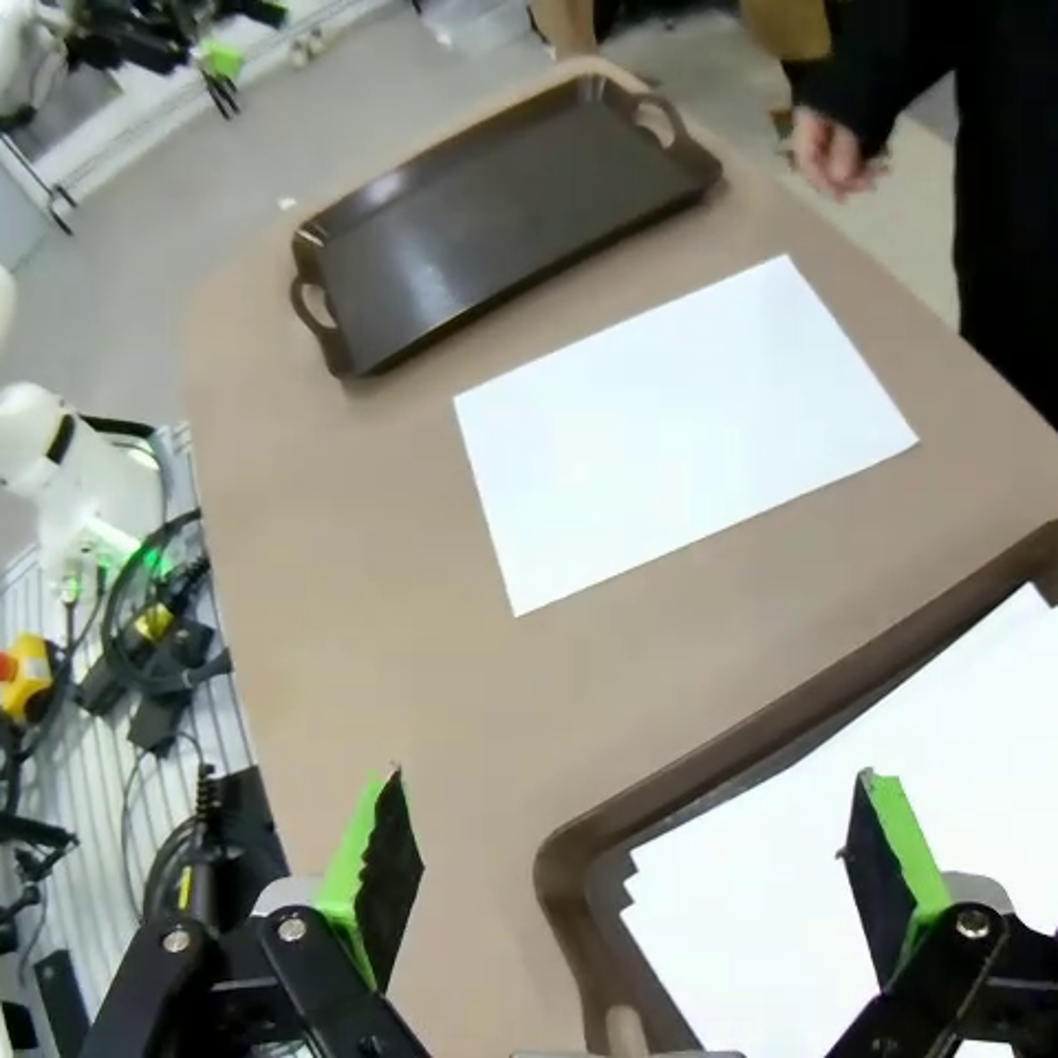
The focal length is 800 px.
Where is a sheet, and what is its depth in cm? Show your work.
Pixel: (679, 426)
Opposite edges: (481, 508), (853, 348)
Span in the image = √((853 − 481)² + (508 − 348)²) = 405 px
Real span ≈ 29.6 cm
Distance from the camera = focal length × real span / span in the image = 800 × 29.6 / 405 = 58.5 cm
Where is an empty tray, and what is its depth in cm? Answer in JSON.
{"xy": [503, 210], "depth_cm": 72.4}
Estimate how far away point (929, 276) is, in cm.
166.6
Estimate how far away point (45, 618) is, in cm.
84.1
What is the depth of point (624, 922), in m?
0.414
